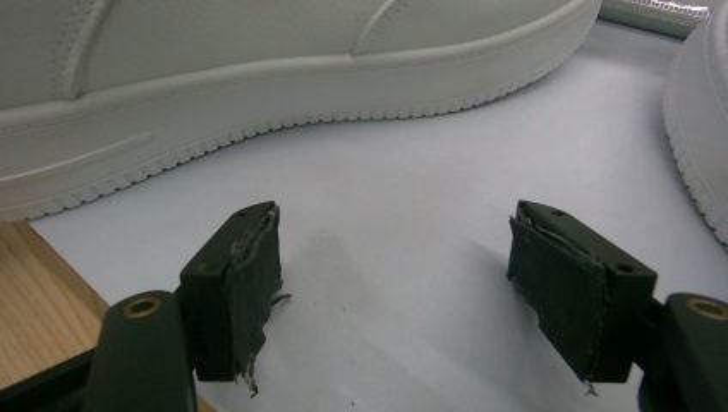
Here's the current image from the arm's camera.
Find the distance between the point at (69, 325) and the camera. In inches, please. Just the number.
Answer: 4.5
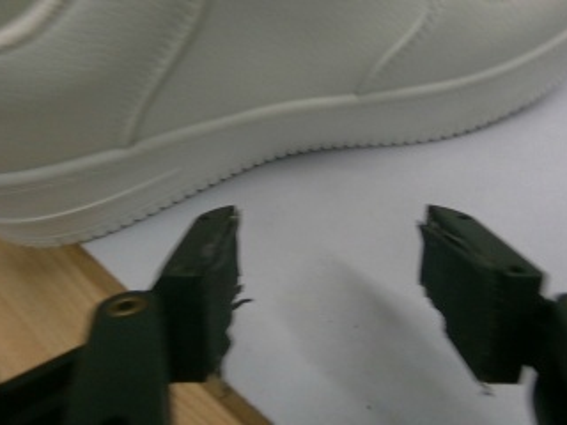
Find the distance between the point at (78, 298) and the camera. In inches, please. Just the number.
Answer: 6.1
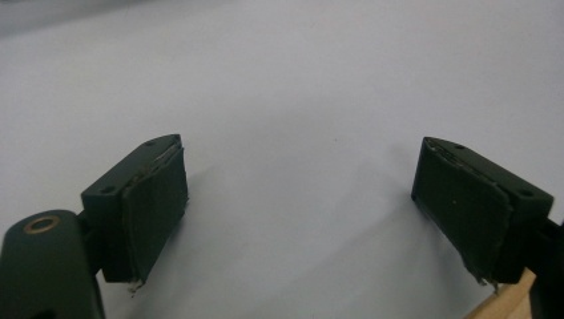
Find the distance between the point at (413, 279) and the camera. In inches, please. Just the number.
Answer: 3.5
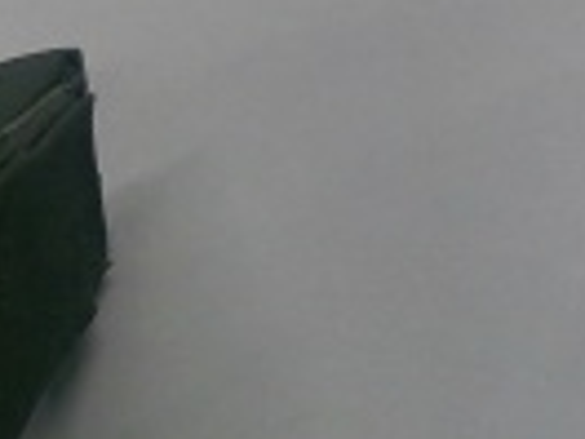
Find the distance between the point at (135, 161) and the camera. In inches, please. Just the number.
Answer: 4.4
